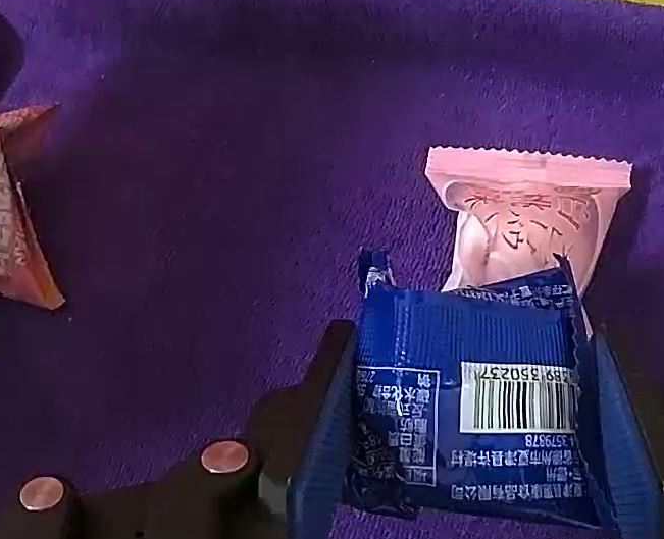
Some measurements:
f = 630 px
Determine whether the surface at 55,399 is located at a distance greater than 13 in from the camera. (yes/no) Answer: No.
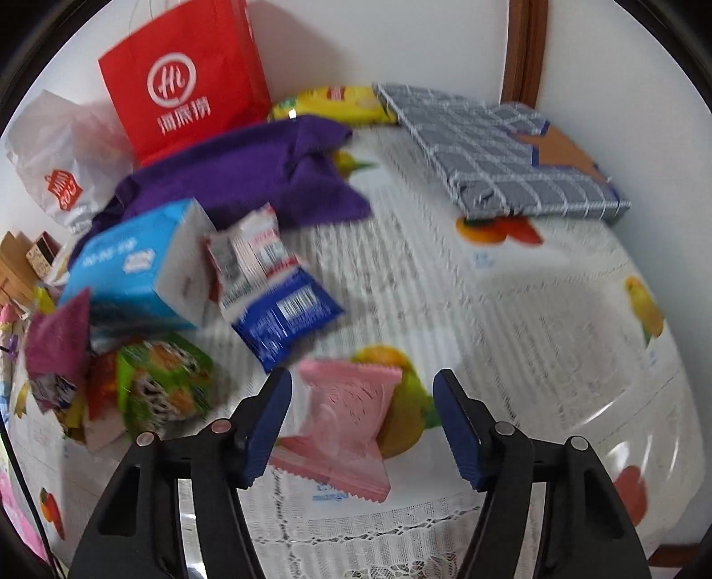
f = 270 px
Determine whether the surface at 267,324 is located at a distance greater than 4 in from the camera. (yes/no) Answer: Yes.
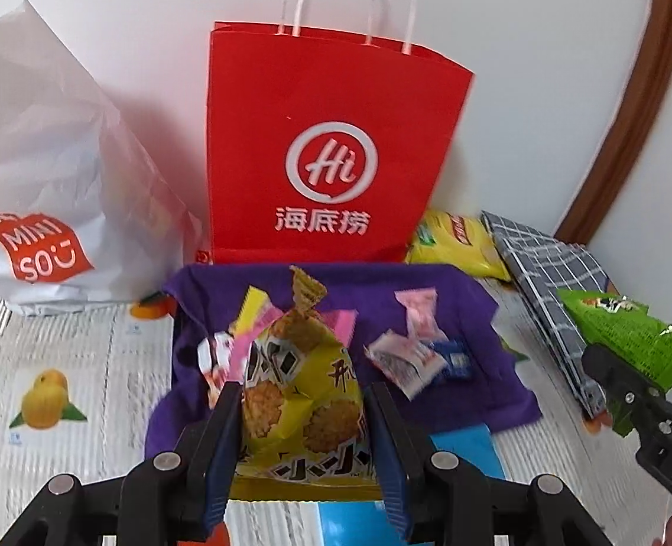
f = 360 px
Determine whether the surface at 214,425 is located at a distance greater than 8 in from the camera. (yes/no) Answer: No.
